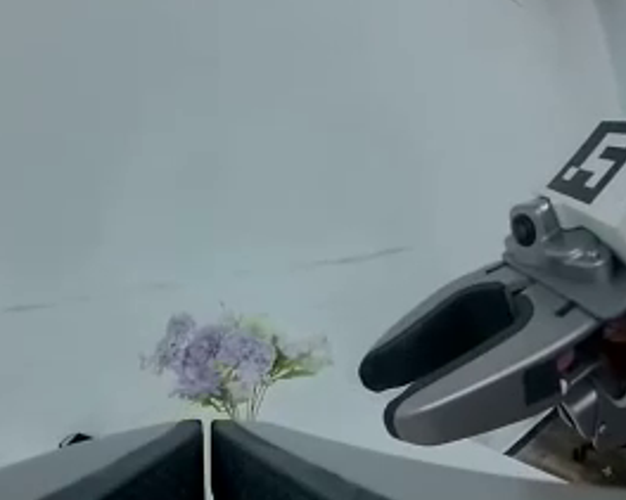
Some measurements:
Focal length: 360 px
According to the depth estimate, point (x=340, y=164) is 89.4 centimeters from the camera.
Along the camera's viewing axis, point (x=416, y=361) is 19.8 centimeters out.
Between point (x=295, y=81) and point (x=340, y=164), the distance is 22.9 centimeters.
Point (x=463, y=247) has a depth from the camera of 120.6 centimeters.
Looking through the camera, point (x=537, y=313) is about 16.9 centimeters away.
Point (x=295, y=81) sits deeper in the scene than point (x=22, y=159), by 31.9 centimeters.
